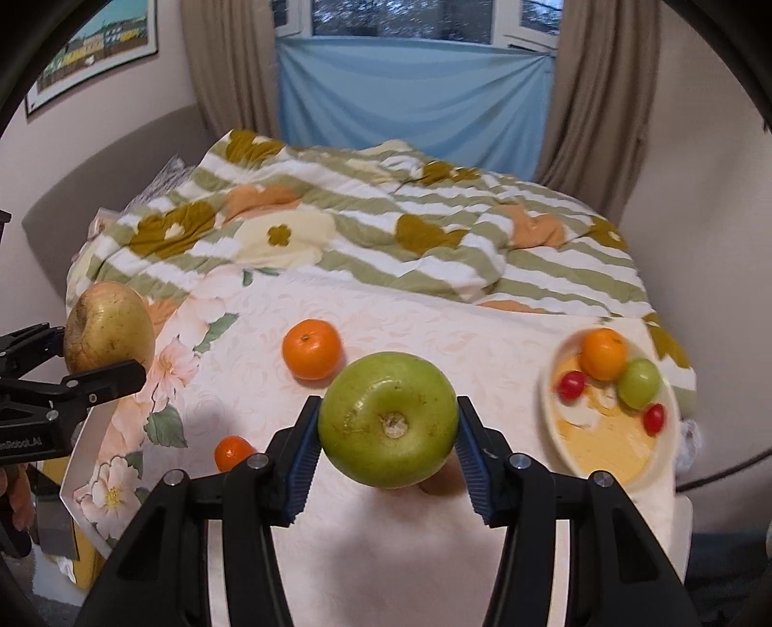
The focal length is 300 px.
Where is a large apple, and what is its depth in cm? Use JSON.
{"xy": [390, 412], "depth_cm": 9.0}
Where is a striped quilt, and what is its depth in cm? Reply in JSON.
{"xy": [387, 214], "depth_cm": 73.0}
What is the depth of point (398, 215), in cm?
71.6
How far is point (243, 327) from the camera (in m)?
0.320
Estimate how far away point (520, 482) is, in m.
0.063
